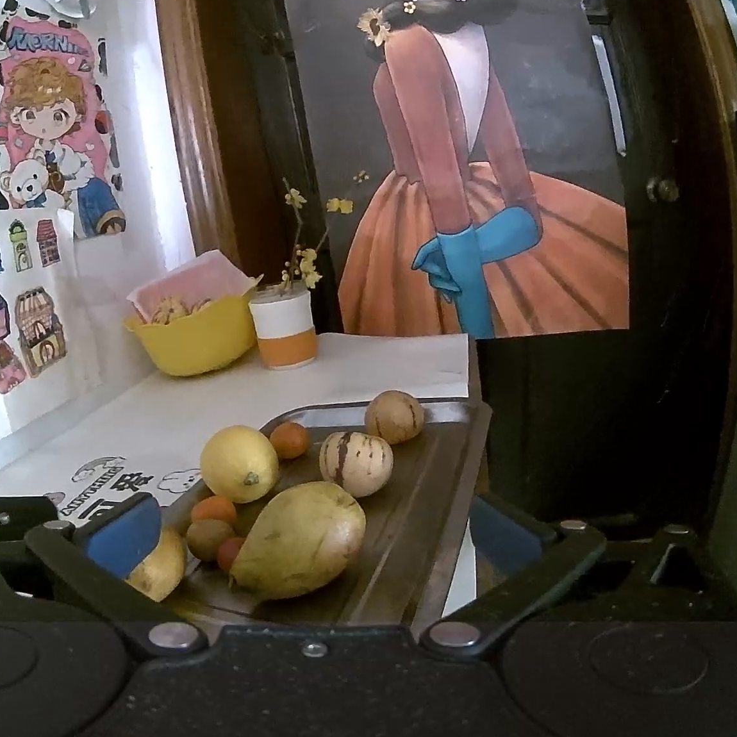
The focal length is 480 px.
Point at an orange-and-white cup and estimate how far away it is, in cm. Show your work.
Location: (282, 317)
Edge pixels: (277, 287), (290, 367)
Span in pixels = √((290 - 277)² + (367 - 287)²) = 81 px
Actual span ≈ 10.6 cm
Distance from the camera = focal length × actual span / span in pixels = 480 × 10.6 / 81 = 62.8 cm
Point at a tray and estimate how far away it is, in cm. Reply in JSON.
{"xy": [400, 577], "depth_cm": 23.1}
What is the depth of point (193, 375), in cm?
67.6
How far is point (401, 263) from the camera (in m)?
0.89
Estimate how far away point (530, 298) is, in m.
0.84
